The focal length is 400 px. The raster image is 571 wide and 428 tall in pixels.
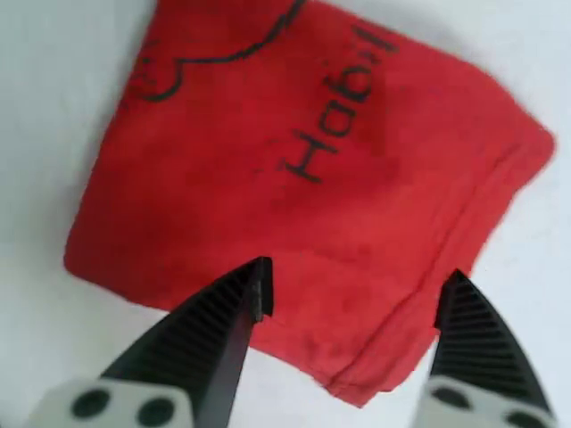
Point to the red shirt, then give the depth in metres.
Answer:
(303, 187), 0.162 metres

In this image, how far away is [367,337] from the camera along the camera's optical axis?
18.3 centimetres

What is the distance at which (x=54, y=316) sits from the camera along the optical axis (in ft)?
0.70

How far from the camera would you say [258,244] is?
17.0 centimetres

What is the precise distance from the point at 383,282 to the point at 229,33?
0.12 m

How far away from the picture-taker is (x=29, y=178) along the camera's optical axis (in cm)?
18.3

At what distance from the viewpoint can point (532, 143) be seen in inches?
6.38

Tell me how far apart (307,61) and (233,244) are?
0.259ft

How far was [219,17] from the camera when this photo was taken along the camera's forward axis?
5.71 inches

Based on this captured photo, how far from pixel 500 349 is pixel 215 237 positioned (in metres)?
0.11

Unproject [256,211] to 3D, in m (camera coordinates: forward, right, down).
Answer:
(0.166, -0.016, -0.001)

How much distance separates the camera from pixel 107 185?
0.17m

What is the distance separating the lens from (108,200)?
0.548 ft

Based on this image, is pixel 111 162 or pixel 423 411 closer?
pixel 423 411

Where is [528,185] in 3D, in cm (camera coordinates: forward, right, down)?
(17.9, 10.3, -1.3)

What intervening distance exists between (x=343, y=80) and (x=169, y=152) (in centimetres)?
7.2

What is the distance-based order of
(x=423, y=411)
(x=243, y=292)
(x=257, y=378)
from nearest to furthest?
(x=423, y=411)
(x=243, y=292)
(x=257, y=378)

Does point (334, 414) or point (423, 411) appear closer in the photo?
point (423, 411)
